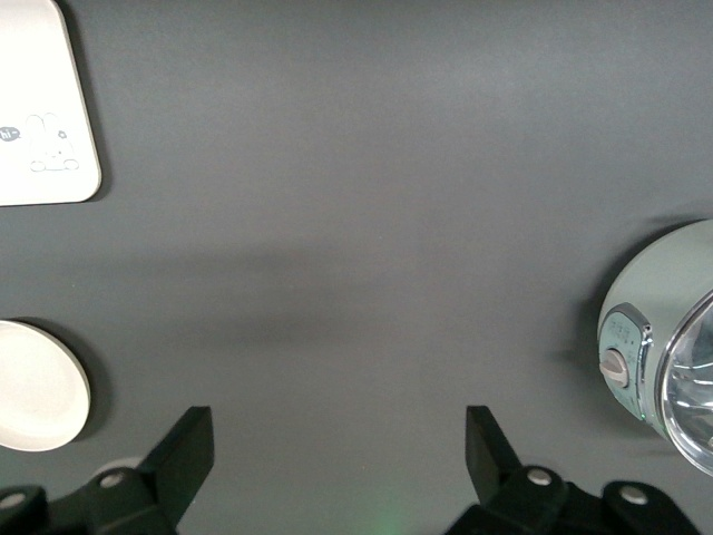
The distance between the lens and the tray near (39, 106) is 0.477 m.
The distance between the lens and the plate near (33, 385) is 0.588 m.
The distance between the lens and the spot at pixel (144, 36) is 0.452 m.
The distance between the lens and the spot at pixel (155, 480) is 0.115 m.
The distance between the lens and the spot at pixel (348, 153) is 0.476 m.
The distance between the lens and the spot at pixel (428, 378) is 0.557 m.
